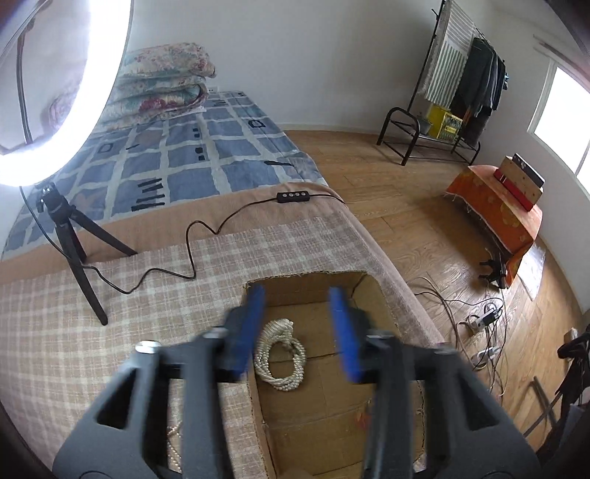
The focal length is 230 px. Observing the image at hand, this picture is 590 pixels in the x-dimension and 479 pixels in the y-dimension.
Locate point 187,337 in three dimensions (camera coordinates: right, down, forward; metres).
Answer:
(-0.140, 0.136, 0.246)

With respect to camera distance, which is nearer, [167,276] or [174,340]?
[174,340]

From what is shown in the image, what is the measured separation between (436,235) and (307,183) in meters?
0.872

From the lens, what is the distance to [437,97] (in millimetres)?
1296

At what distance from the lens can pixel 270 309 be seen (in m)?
0.291

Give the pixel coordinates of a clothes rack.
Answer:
(464, 80)

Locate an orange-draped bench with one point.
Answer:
(497, 205)

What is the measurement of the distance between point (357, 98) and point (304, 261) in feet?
5.549

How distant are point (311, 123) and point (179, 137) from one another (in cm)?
119.2

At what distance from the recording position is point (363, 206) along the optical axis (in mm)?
1066

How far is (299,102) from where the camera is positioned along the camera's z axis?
4.688 ft

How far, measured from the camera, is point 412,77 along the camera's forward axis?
4.963ft

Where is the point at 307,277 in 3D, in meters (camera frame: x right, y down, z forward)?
(0.014, 0.055, 0.273)

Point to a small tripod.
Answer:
[73, 235]

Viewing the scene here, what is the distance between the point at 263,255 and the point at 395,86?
6.552ft

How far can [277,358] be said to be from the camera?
24.5 centimetres

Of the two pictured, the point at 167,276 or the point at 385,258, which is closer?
the point at 167,276

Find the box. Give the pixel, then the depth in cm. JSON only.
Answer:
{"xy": [316, 285], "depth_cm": 28.7}

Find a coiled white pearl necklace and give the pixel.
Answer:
(281, 355)

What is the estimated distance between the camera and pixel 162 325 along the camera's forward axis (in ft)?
0.813

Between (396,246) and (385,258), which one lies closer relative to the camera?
(385,258)

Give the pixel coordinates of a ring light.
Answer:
(107, 73)

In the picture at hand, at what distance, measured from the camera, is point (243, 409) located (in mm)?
198
